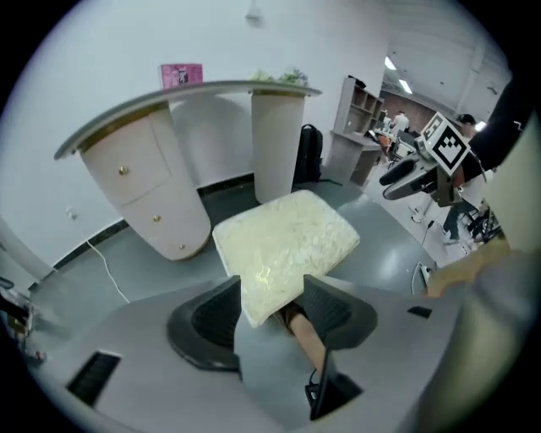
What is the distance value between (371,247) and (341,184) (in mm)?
716

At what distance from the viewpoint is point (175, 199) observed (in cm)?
44.6

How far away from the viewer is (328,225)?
33.1 cm

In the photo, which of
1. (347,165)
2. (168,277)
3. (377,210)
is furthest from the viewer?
(347,165)

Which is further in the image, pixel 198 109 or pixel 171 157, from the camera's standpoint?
pixel 198 109

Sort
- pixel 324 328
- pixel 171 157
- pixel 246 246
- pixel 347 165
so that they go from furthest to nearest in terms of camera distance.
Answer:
pixel 347 165 > pixel 171 157 > pixel 246 246 > pixel 324 328

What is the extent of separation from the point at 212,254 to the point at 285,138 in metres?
0.758

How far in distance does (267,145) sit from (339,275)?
82.0 centimetres

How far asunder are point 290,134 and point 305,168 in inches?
23.43

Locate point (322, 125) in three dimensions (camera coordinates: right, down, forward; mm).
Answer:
(535, -945, 1136)

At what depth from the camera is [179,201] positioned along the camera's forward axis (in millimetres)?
470

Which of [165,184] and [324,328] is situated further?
[165,184]

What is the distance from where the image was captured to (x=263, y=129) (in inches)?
22.47

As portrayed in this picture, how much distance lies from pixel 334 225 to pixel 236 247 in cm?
26.3

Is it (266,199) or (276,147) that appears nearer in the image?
(276,147)

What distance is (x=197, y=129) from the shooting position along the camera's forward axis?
683mm

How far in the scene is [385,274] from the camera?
62.1 cm

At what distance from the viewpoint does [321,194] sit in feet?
3.566

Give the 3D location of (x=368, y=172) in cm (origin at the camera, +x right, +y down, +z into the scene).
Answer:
(141.3, -61.4, 156.2)

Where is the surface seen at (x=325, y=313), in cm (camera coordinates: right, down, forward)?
(4.0, 7.3, 7.6)

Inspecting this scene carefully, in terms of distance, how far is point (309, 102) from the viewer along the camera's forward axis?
2.944ft

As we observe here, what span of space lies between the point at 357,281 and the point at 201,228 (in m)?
0.940

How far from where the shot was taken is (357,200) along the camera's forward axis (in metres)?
1.061
